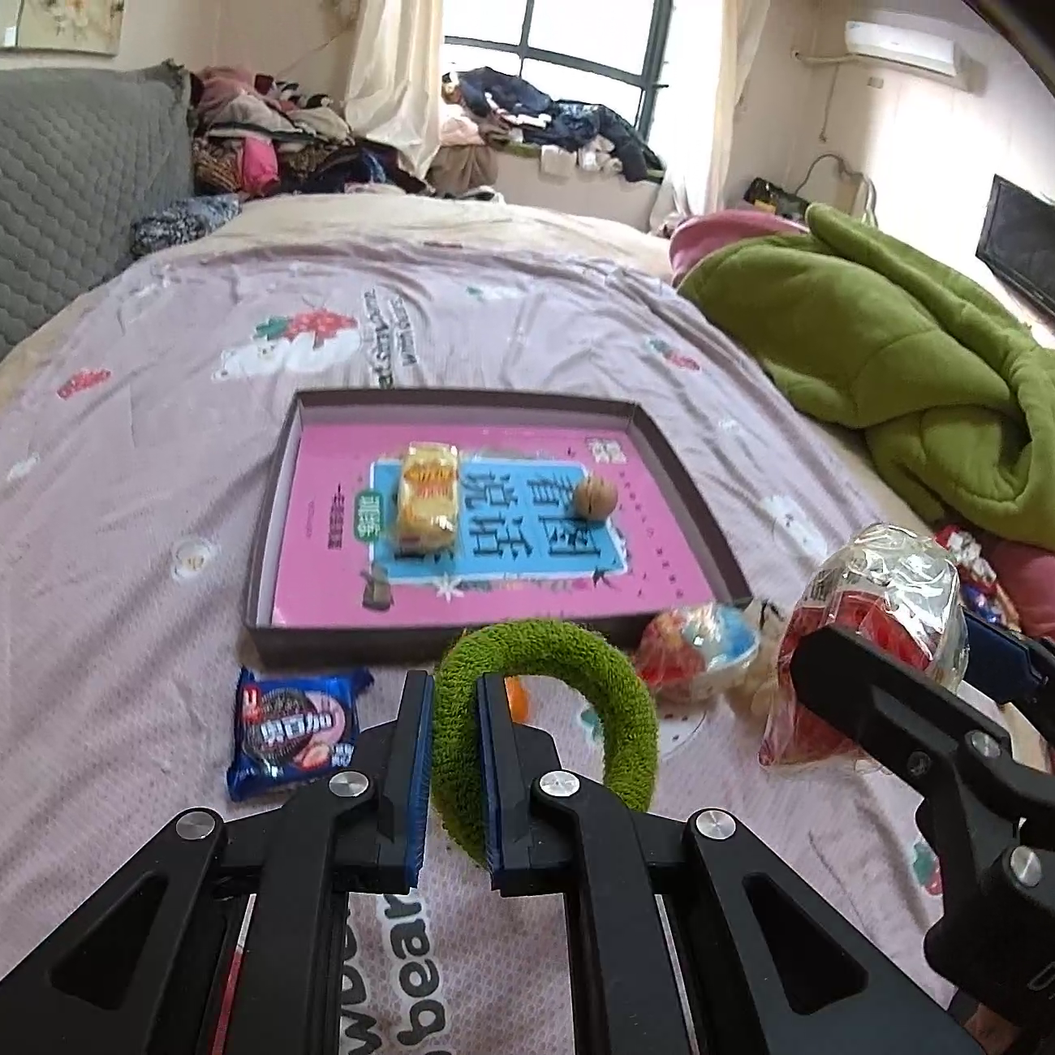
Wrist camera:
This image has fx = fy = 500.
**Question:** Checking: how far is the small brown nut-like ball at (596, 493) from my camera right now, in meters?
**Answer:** 0.334 m.

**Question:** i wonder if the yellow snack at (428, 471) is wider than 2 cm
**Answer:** Yes.

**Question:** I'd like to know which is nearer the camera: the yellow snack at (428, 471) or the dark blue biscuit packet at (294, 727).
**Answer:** The dark blue biscuit packet.

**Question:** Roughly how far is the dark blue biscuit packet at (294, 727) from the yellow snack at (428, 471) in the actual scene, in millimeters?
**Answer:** 186 mm.

